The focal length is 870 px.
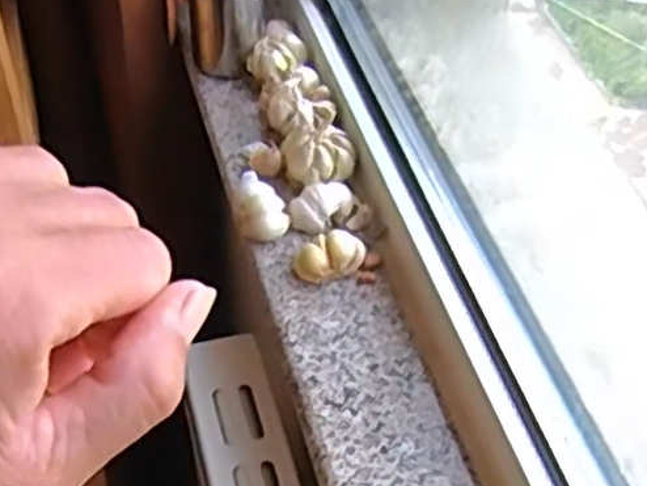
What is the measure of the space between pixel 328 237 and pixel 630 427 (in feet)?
0.766

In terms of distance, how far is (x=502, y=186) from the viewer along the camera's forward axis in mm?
676

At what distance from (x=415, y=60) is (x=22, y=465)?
1.955 ft

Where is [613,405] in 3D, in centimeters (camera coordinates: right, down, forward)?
(18.7, 10.4, 55.6)

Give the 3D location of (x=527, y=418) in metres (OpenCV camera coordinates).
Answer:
(0.119, 0.102, 0.504)

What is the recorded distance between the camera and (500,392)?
0.516 meters

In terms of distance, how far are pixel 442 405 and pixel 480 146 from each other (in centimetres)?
23.1

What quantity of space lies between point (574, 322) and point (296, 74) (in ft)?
0.927

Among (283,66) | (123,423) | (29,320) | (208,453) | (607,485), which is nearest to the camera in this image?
(29,320)

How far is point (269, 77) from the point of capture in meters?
0.712

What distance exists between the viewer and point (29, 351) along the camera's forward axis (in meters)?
0.175

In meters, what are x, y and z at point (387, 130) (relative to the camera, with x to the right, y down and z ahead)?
(0.048, -0.084, 0.664)

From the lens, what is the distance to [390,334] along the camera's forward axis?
58.3 centimetres

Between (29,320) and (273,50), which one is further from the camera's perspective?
(273,50)

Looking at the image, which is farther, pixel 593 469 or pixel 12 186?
pixel 593 469

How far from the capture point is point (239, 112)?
0.737 meters

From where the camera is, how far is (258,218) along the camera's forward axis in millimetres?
623

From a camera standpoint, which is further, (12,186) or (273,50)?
(273,50)

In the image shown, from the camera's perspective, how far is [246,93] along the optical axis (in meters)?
0.752

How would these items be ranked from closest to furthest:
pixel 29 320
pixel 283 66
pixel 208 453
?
pixel 29 320 → pixel 208 453 → pixel 283 66

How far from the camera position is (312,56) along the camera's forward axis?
2.522 ft

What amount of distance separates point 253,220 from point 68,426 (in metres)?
0.434

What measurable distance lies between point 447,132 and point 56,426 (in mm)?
525
